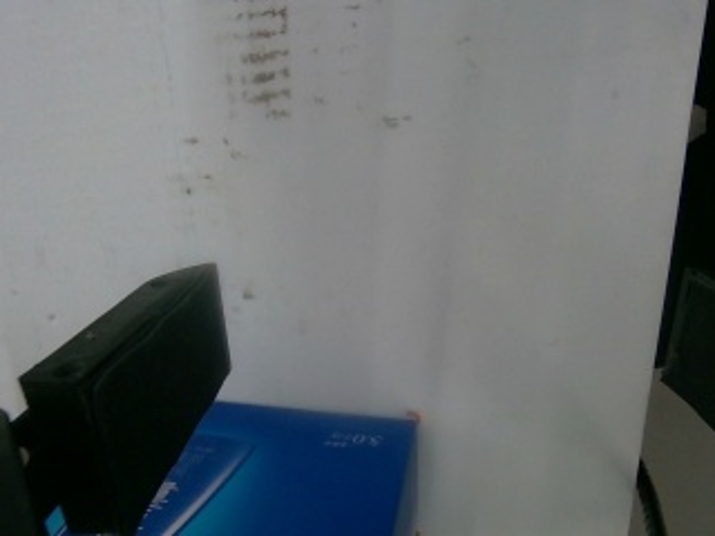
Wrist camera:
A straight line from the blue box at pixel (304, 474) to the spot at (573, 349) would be 0.173 metres long.
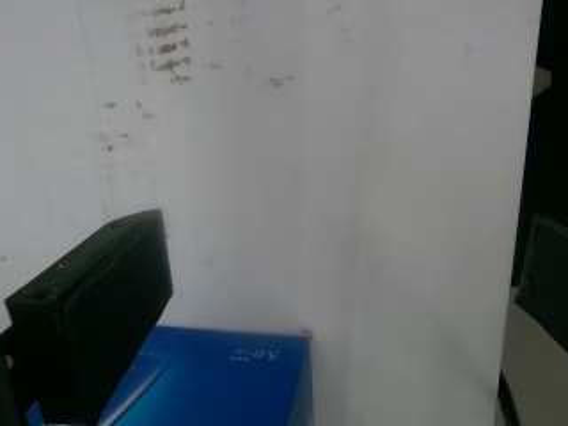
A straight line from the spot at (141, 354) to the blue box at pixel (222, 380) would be 0.071 metres long.
